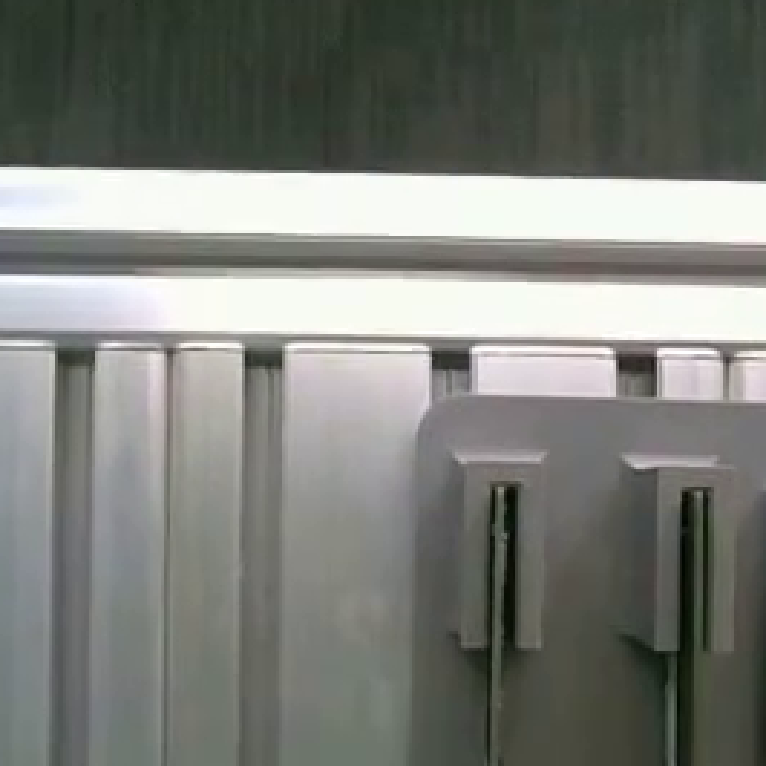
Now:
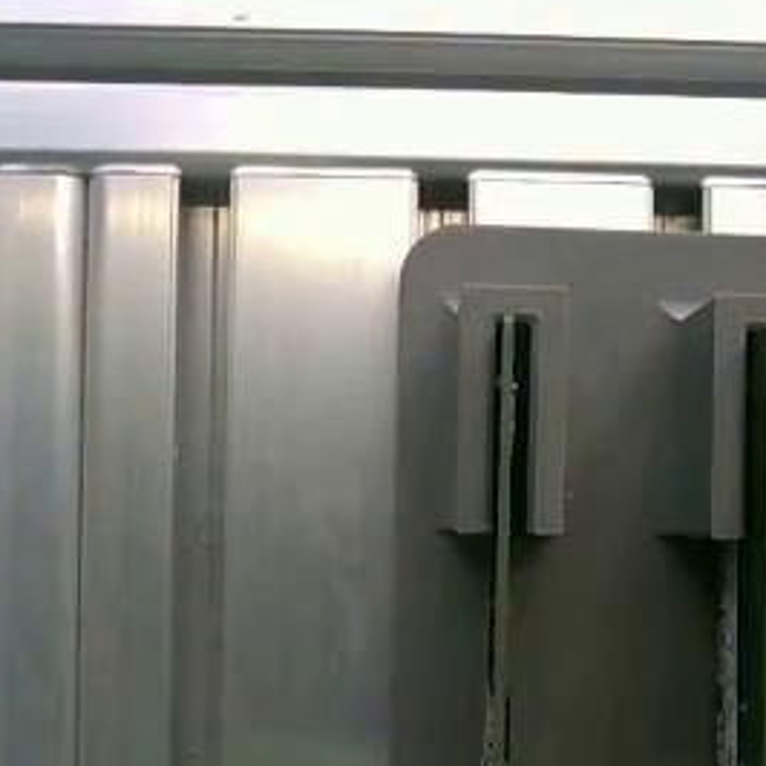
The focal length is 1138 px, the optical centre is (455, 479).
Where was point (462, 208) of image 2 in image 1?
[466, 372]
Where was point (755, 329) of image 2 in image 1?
[688, 492]
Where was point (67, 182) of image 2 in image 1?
[155, 356]
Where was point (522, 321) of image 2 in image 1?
[511, 487]
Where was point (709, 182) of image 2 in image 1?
[662, 354]
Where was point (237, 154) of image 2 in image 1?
[288, 335]
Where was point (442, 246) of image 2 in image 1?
[449, 413]
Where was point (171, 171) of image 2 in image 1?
[236, 347]
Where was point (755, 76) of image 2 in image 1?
[699, 265]
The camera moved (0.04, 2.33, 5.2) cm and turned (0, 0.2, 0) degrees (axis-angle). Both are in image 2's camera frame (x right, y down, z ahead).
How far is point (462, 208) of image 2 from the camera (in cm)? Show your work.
Match in image 1: (466, 372)
Lens distortion: small
Corrected for the turn = (466, 372) rotated by (0, -0.2, 0) degrees = (462, 372)
Shift in y = 372 − 208 = 164 px
Pixels from centre = 372 − 479 = -107 px
Depth = (focal length × move down − pixels from centre × move ahead) ÷ shift = (1138 × 2.33 − (-107) × 5.2) ÷ 164 = (2651.54 − (-556.4)) ÷ 164 = 3207.94 ÷ 164 = 19.6 cm
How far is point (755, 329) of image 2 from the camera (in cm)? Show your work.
Match in image 1: (688, 492)
Lens distortion: small
Corrected for the turn = (688, 492) rotated by (0, -0.2, 0) degrees = (684, 492)
Shift in y = 492 − 329 = 163 px
Pixels from centre = 492 − 479 = 13 px
Depth = (focal length × move down − pixels from centre × move ahead) ÷ shift = (1138 × 2.33 − 13 × 5.2) ÷ 163 = (2651.54 − 67.6) ÷ 163 = 2583.94 ÷ 163 = 15.9 cm
